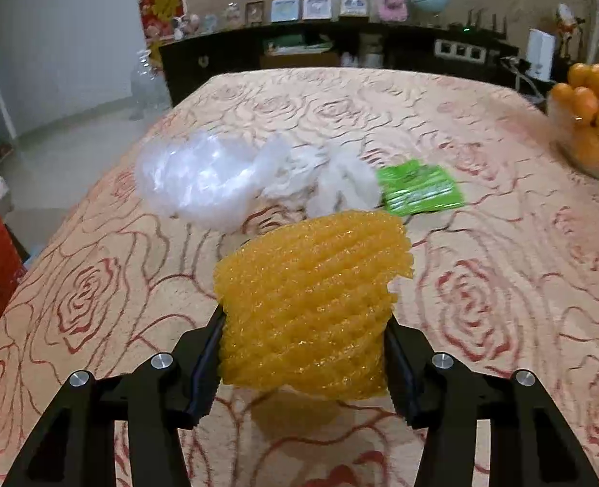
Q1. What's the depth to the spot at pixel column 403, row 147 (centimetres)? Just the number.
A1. 27.5

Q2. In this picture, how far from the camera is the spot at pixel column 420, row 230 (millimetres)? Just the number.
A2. 196

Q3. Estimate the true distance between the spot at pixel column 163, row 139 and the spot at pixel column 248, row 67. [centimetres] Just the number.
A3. 109.0

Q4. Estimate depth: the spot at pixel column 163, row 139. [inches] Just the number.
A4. 13.3

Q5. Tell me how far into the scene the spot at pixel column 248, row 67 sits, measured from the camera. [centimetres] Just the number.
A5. 118.7

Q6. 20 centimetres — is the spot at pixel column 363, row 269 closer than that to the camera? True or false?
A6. true

